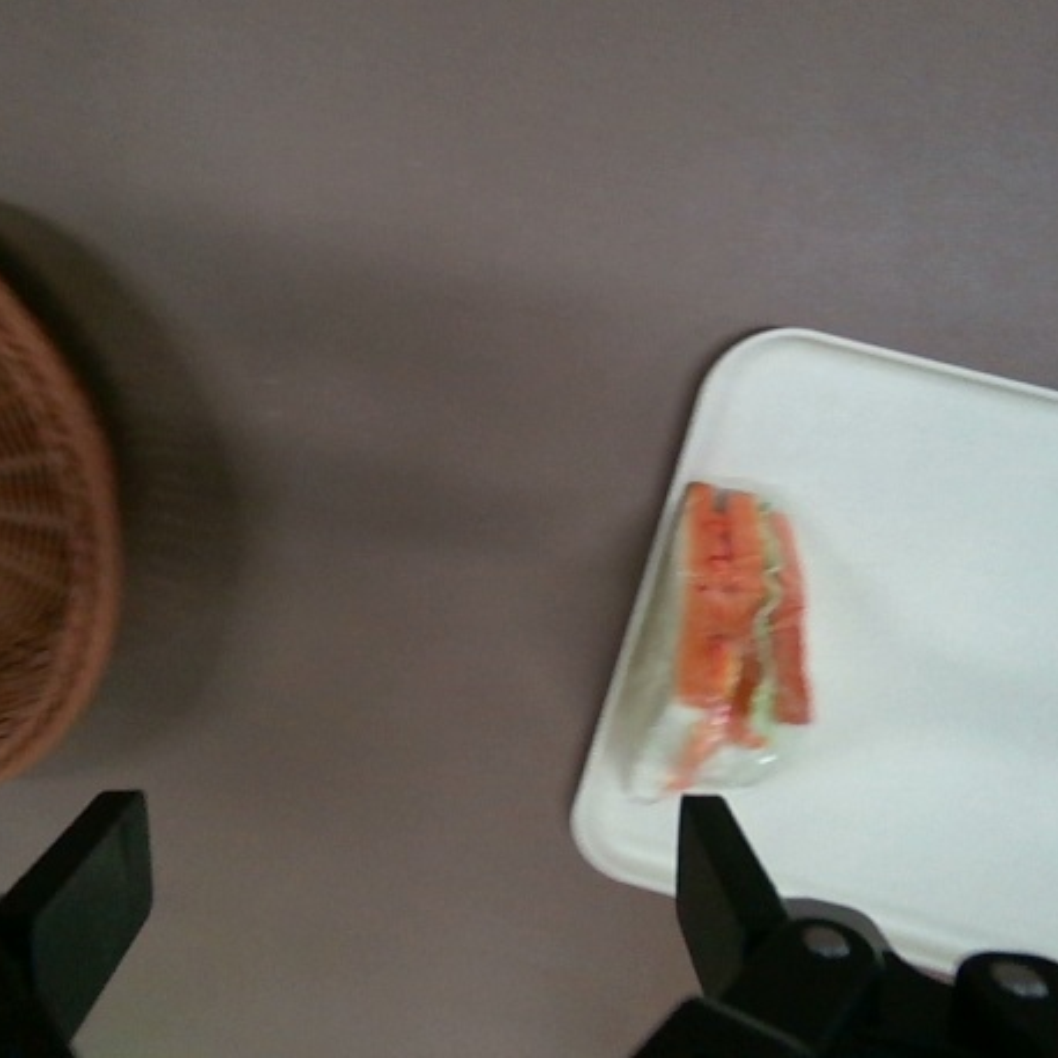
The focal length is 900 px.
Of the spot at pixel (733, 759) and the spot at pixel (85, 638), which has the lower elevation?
spot at pixel (85, 638)
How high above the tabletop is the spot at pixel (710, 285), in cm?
0.0
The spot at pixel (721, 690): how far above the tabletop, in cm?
9.8
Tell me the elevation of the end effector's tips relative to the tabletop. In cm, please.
23.3
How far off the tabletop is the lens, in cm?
37.0
